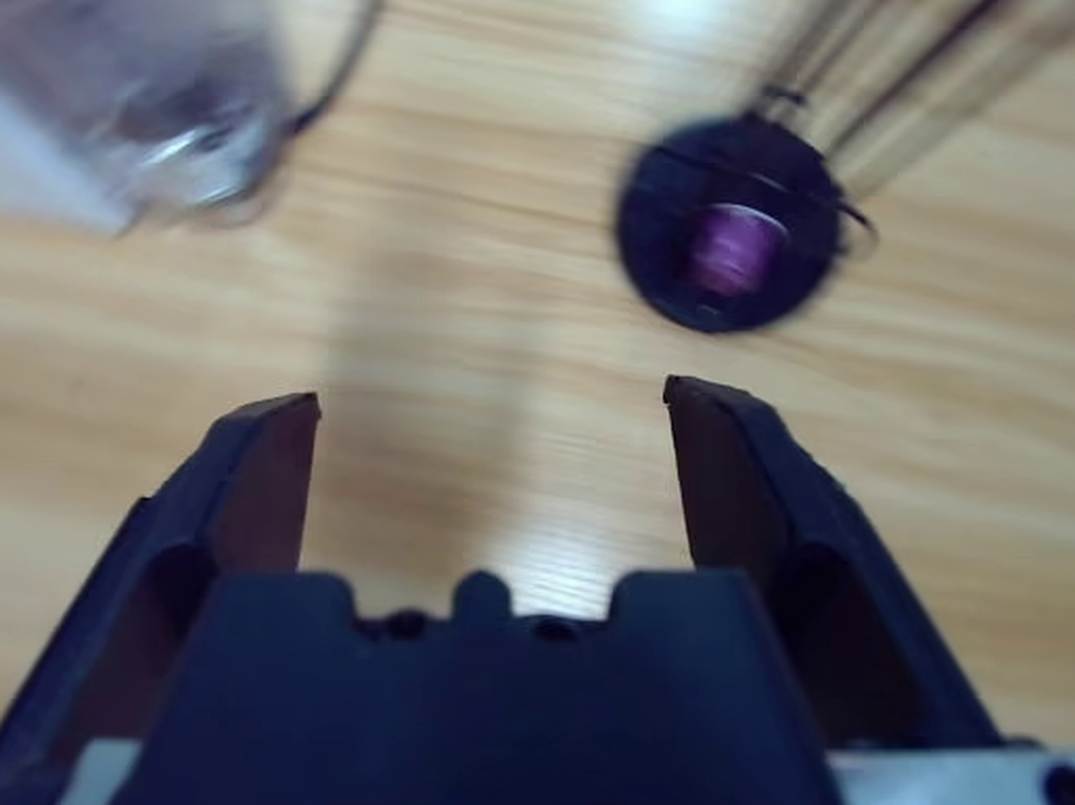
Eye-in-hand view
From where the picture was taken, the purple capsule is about 257 mm away.
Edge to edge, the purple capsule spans 31 mm.
